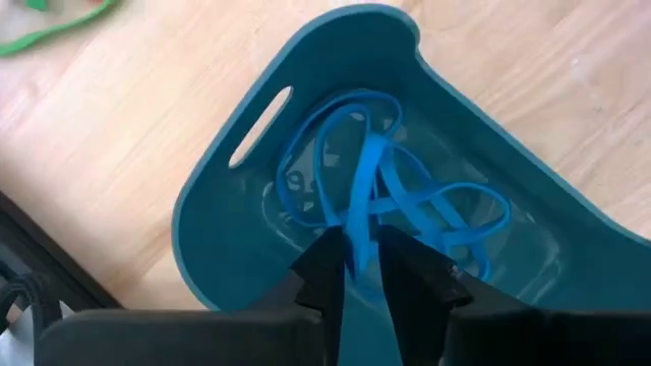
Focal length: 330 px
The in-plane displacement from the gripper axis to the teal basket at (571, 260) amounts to 97 mm right and 24 mm down.
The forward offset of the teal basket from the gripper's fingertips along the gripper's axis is 27 mm.
